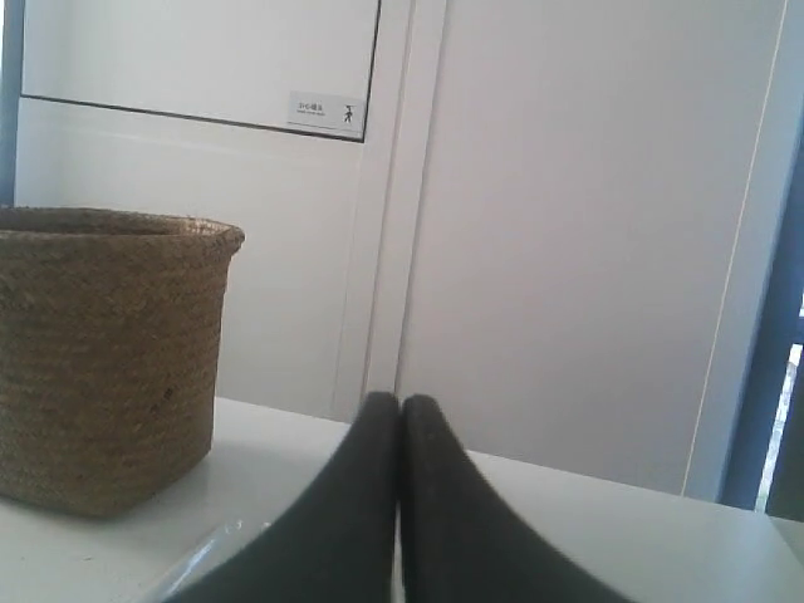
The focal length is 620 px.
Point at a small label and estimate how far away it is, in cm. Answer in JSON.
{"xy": [328, 112], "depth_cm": 112.3}
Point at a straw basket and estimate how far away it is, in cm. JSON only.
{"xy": [102, 353], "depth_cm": 48.4}
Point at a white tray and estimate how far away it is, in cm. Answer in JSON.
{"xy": [190, 567], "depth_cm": 49.5}
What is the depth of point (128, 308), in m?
0.479
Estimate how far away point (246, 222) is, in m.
1.209
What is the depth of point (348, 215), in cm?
113.1
